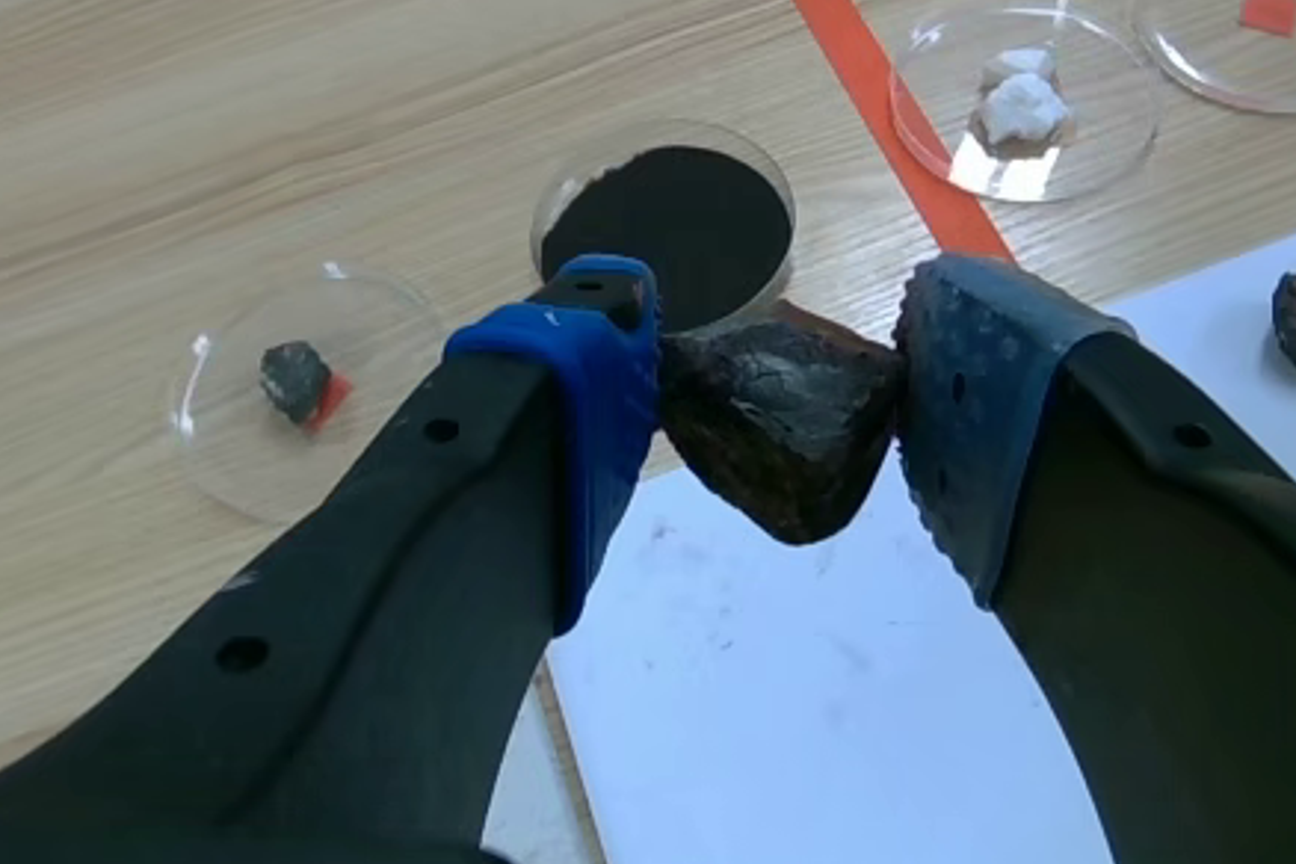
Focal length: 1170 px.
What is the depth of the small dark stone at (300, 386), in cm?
36.9
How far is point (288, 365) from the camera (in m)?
0.36
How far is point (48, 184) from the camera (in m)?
0.44
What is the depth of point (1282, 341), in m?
0.34
